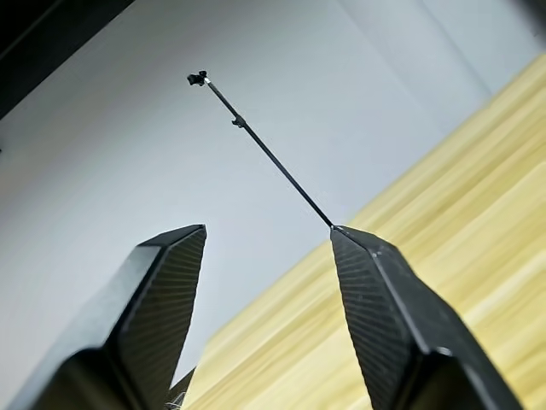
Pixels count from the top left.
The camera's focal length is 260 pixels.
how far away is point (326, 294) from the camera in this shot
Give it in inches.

22.6 in

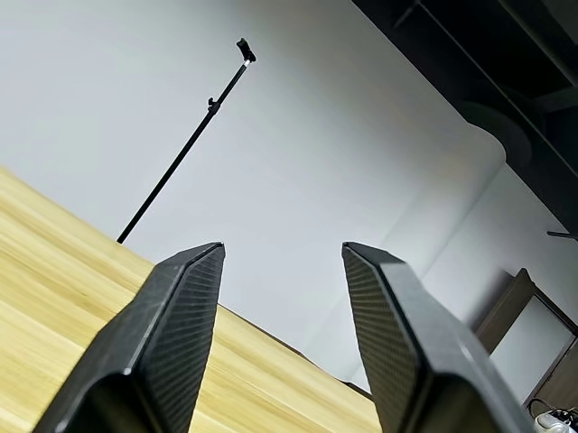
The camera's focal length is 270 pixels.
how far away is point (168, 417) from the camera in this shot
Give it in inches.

2.4 in

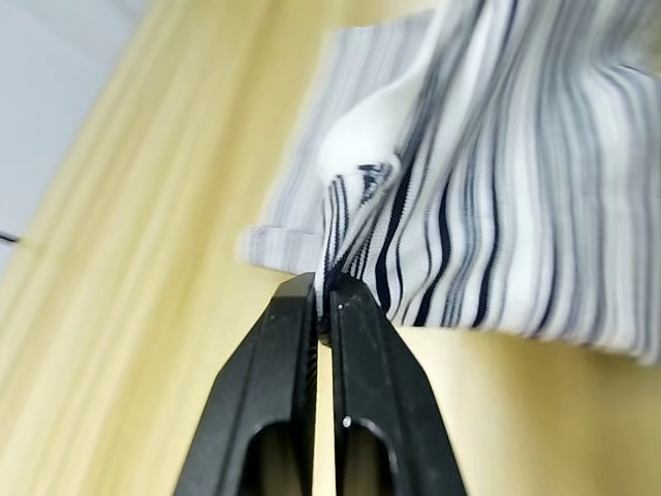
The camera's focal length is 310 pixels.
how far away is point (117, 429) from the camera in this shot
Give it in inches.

11.5 in

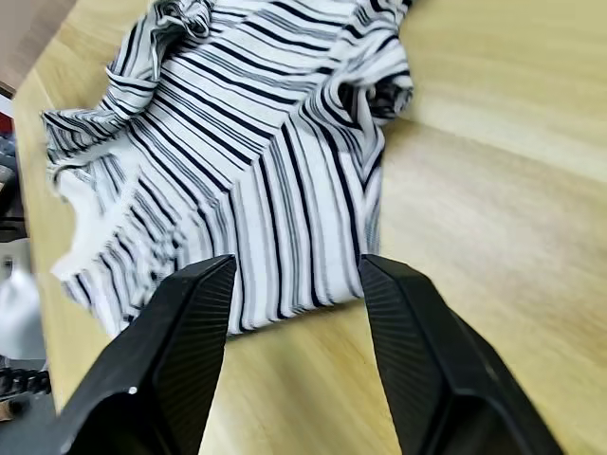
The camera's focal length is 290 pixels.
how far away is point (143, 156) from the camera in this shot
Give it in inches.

9.8 in

